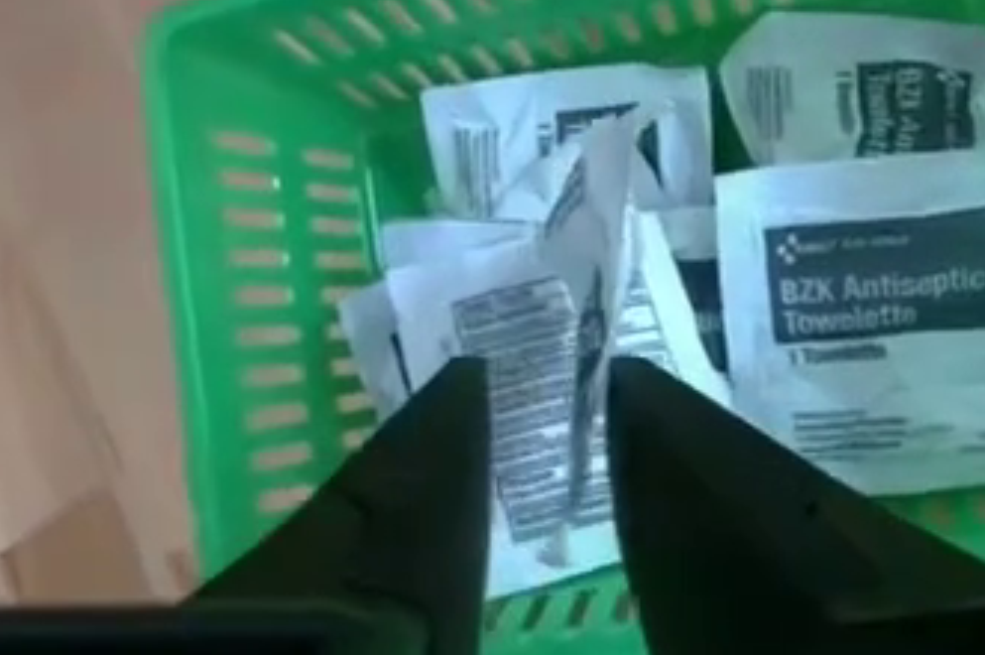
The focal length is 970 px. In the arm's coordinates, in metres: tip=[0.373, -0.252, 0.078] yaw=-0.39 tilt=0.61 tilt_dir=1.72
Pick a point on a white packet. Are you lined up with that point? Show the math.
White packet: pixel (540, 352)
Going straight down, the gripper lands at: (668, 382)
Offset right in the picture ≈ -0.014 m
Offset up in the picture ≈ 0.005 m
Picture right, in the arm's axes = (cos(yaw), sin(yaw)) = (cos(-0.39), sin(-0.39)) = (0.925, -0.380)
Picture up, in the arm's axes = (-sin(yaw), cos(yaw)) = (0.380, 0.925)
Move = offset right × picture right + offset up × picture up = -0.014 × (0.925, -0.380) + 0.005 × (0.380, 0.925) = (-0.011, 0.010) m
New position = tip + move = (0.373, -0.252) + (-0.011, 0.010) = (0.362, -0.242) m
Distance to move = √((-0.011)² + 0.010²) = 0.015 m
Lined up (within 0.02 m)? 0.015 < 0.02, so yes
